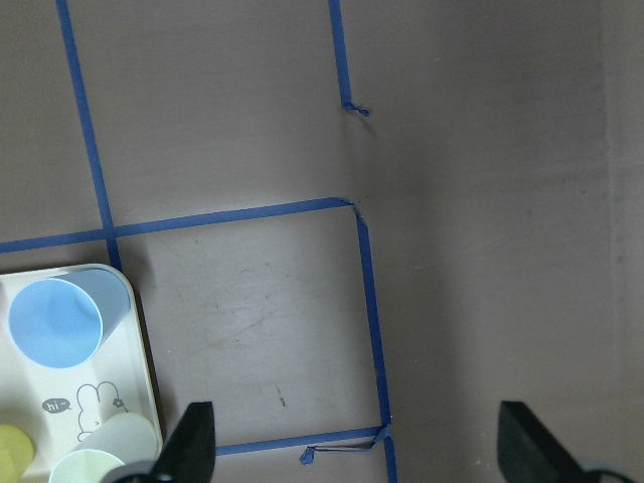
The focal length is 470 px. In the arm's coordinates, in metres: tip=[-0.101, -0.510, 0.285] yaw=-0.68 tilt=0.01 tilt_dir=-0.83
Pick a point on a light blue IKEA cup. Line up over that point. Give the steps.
Light blue IKEA cup: at (63, 316)
Spot straight below the gripper: (335, 267)
Offset right in the picture ≈ -0.253 m
Offset up in the picture ≈ -0.035 m
Picture right, in the arm's axes = (cos(yaw), sin(yaw)) = (cos(-0.68), sin(-0.68)) = (0.778, -0.629)
Picture up, in the arm's axes = (-sin(yaw), cos(yaw)) = (0.629, 0.778)
Move = offset right × picture right + offset up × picture up = -0.253 × (0.778, -0.629) + (-0.035) × (0.629, 0.778) = (-0.219, 0.132) m
New position = tip + move = (-0.101, -0.510) + (-0.219, 0.132) = (-0.320, -0.378) m
Distance to move = √((-0.219)² + 0.132²) = 0.256 m
Lined up before moving (within 0.02 m)? 0.256 ≥ 0.02, so no
